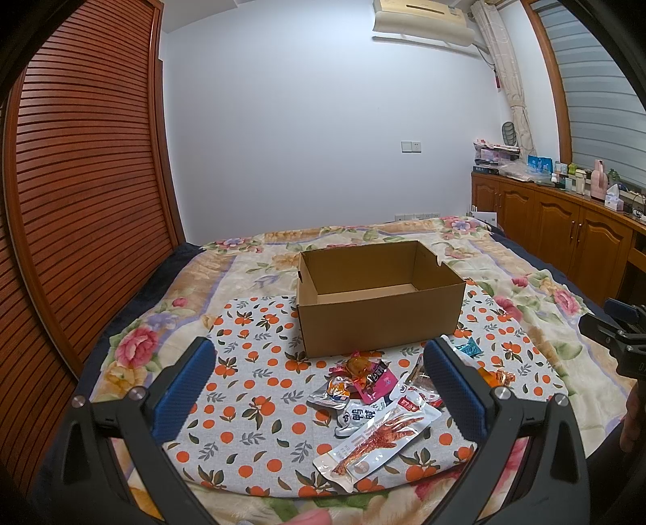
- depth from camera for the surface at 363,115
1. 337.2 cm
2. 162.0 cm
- 2.
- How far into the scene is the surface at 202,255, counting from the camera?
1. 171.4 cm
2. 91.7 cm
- 2.
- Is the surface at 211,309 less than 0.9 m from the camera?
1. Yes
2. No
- 1.
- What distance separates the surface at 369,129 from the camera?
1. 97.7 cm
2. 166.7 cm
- 2.
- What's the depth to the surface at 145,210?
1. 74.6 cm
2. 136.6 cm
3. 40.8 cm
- 1.
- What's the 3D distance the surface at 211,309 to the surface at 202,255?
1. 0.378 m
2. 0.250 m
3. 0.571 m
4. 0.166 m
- 1.
